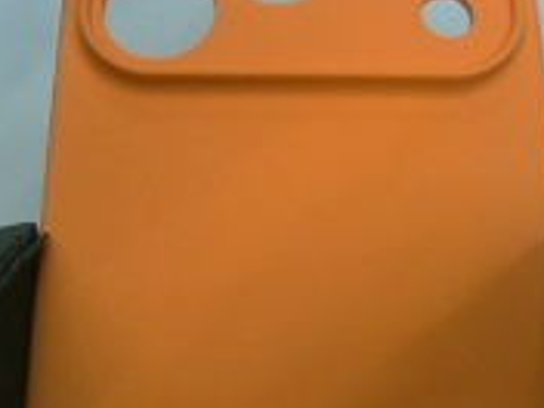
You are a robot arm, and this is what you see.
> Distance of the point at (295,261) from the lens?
85 millimeters from the camera.
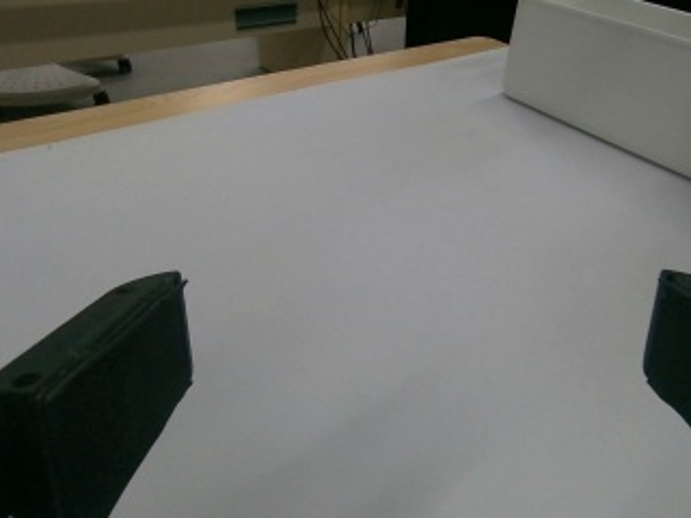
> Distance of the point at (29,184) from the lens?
311 millimeters from the camera.
